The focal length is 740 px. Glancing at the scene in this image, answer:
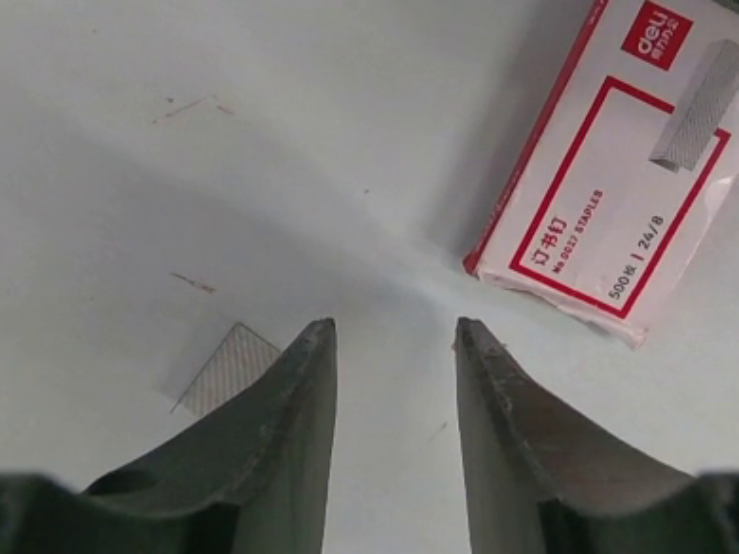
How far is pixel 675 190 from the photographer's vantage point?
0.137m

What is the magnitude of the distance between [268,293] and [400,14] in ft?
0.214

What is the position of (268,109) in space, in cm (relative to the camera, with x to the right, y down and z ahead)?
(-2.1, -3.5, 15.2)

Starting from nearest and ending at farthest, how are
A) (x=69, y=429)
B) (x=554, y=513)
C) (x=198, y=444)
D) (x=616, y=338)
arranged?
(x=554, y=513) → (x=198, y=444) → (x=616, y=338) → (x=69, y=429)

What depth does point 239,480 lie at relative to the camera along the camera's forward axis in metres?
0.079

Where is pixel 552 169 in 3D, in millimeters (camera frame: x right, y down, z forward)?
(35, -21, 139)

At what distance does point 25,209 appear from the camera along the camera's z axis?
0.165 metres

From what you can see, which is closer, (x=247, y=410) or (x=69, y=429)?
(x=247, y=410)

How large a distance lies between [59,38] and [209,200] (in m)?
0.045

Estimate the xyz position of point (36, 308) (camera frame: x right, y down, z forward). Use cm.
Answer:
(-7.5, 0.7, 17.2)

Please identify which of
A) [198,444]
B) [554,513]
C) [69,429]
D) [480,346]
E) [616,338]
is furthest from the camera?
[69,429]

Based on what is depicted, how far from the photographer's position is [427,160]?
5.96 inches

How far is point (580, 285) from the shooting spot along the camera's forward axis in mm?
145

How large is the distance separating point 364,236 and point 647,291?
59 mm

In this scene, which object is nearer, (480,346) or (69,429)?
(480,346)

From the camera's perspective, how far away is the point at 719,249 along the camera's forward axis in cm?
14.9

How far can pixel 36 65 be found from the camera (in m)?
0.156

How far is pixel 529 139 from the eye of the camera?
144 mm

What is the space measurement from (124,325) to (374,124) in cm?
7.3

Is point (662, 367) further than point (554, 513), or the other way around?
point (662, 367)

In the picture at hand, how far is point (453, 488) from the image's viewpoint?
173 mm

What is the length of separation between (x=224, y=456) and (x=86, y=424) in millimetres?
106
